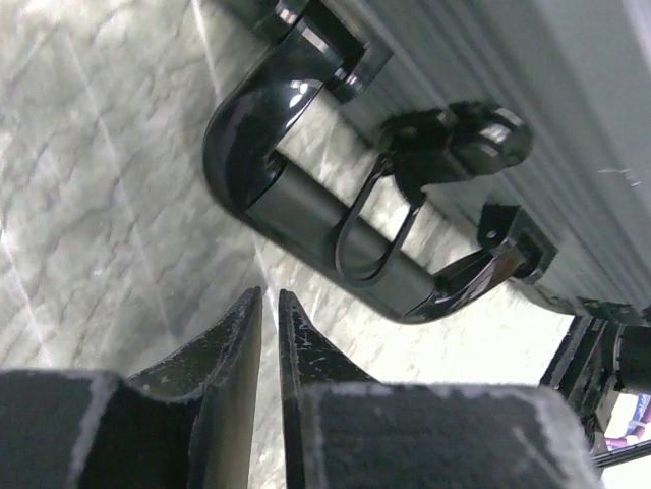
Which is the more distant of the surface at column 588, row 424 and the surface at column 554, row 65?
surface at column 588, row 424

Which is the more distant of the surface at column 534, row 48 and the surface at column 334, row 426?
surface at column 534, row 48

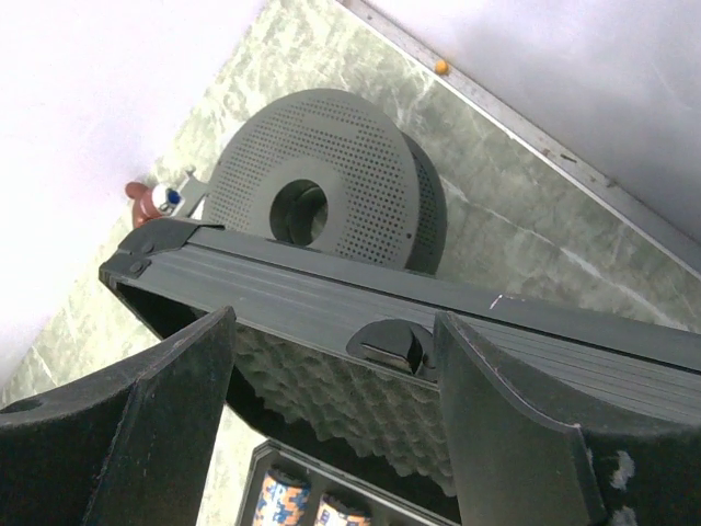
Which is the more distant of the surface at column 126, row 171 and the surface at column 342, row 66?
surface at column 126, row 171

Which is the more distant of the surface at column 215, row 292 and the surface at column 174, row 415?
surface at column 215, row 292

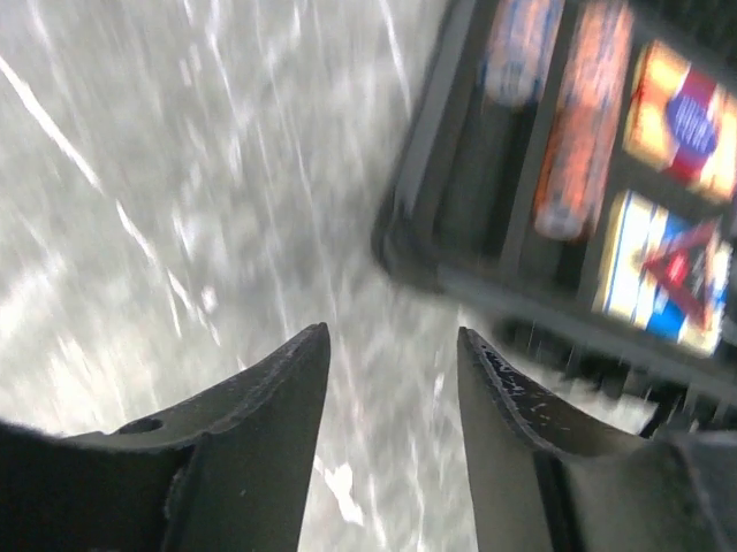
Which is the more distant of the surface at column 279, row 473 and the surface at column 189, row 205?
surface at column 189, row 205

